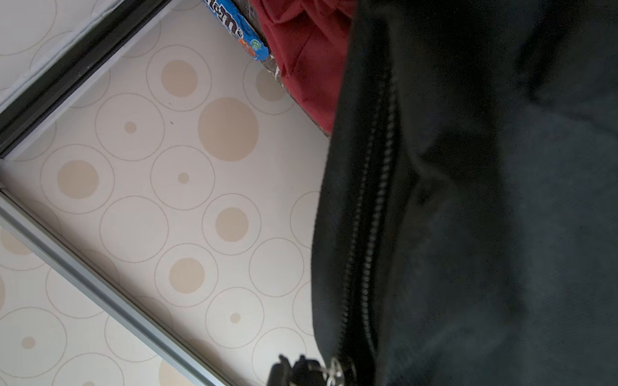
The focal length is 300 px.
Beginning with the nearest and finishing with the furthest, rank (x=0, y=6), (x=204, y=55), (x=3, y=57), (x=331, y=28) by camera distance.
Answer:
(x=331, y=28)
(x=0, y=6)
(x=3, y=57)
(x=204, y=55)

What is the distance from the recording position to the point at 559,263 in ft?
0.20

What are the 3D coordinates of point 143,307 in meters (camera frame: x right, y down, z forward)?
(-0.276, 0.178, 0.475)

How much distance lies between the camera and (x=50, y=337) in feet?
1.43

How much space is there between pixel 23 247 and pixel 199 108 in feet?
1.09

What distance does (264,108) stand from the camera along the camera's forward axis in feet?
1.77

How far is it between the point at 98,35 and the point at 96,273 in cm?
33.5

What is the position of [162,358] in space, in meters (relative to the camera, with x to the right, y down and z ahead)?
(-0.237, 0.250, 0.460)

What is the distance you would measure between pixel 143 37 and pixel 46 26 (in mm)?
134

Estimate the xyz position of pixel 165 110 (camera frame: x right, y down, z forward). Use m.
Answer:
(-0.240, -0.127, 0.492)

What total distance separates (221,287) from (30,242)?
0.28 m

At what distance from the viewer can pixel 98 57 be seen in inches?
17.46

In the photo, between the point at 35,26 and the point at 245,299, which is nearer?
the point at 35,26

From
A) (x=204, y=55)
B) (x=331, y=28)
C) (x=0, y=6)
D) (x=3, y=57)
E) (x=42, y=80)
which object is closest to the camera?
(x=331, y=28)

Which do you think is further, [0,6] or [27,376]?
[27,376]

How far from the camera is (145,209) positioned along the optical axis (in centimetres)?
47.8

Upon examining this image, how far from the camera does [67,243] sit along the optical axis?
1.440 feet

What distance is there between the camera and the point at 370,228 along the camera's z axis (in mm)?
83

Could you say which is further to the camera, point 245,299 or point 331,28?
point 245,299

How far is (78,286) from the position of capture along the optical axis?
1.390 ft

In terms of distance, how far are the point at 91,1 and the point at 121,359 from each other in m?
0.50

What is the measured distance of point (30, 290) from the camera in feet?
1.41
